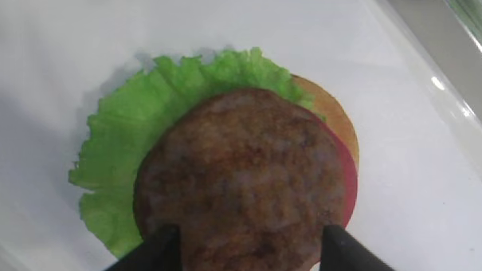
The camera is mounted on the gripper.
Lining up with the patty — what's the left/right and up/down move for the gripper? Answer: left 0.3 cm, up 1.0 cm
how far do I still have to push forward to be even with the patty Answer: around 4.5 cm
